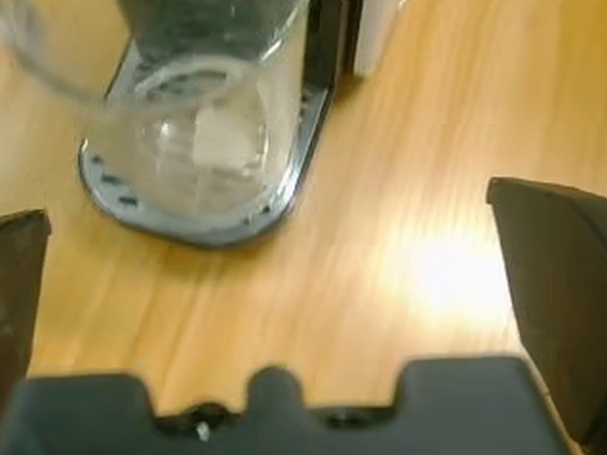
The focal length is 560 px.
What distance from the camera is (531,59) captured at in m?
0.25

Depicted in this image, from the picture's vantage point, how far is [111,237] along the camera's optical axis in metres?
0.22

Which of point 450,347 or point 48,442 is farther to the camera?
point 450,347

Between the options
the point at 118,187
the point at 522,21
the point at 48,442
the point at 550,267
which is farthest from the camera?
the point at 522,21

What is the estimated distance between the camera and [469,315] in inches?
8.34

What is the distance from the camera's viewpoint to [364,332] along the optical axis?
0.21 meters

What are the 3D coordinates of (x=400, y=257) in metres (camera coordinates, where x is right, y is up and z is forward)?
(0.037, -0.012, 0.219)

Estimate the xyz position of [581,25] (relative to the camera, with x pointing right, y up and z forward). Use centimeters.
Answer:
(12.1, 8.8, 25.8)

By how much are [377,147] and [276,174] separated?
2.56 inches

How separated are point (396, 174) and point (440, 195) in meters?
0.02

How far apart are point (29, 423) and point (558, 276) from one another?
0.08 m

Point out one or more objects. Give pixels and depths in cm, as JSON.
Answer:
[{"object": "black drip tray", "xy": [176, 221], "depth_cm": 19.3}, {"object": "tumbler", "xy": [156, 0], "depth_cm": 18.7}]

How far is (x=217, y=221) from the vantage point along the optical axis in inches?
7.46

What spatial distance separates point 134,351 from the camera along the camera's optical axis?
0.672 feet

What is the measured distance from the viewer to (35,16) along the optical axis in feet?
0.47

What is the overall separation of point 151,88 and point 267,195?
6.4 cm

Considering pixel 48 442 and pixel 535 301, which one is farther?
pixel 535 301

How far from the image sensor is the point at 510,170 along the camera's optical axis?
0.23 meters
